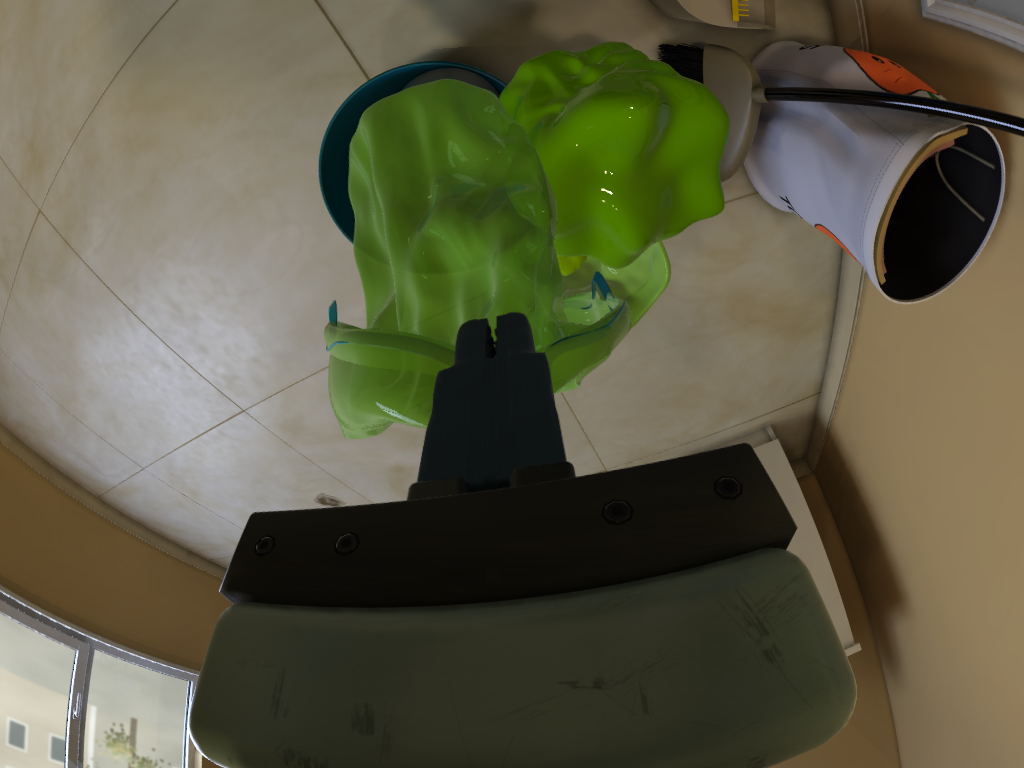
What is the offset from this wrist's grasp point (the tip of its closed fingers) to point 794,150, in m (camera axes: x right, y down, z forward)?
(0.394, -0.310, 0.289)

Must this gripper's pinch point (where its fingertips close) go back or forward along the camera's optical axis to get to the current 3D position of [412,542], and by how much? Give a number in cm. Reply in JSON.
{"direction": "back", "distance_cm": 9.1}

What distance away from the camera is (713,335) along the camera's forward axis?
96.2 cm

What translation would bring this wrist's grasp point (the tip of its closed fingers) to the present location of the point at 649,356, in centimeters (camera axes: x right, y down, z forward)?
(33.6, -5.4, 84.9)

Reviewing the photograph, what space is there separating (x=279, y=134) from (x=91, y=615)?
239.4 cm

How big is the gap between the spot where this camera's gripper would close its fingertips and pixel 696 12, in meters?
0.552

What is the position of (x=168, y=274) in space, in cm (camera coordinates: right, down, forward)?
(-74.5, -23.7, 70.4)

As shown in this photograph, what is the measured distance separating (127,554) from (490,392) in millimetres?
2666

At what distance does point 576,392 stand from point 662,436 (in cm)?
37.9

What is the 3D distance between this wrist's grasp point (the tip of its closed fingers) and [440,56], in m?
0.595

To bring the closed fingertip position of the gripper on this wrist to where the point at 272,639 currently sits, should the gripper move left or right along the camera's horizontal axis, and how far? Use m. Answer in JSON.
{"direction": "left", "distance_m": 0.031}

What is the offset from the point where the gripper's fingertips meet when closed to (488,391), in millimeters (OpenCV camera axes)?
(-2, 14, -43)

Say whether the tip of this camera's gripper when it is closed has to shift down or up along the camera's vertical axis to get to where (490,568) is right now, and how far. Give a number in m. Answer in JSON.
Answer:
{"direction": "down", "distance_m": 0.038}

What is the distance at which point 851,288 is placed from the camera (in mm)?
795

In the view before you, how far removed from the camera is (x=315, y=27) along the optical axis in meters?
0.435

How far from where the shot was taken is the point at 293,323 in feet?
2.780

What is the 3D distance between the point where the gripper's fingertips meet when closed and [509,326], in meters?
0.020

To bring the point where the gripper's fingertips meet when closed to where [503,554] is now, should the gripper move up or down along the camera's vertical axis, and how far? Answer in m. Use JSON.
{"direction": "down", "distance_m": 0.036}

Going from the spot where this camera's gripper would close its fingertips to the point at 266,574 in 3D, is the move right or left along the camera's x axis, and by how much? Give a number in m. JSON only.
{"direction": "left", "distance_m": 0.037}

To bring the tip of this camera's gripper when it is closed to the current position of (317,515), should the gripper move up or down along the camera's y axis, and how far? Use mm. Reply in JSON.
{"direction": "down", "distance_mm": 36}
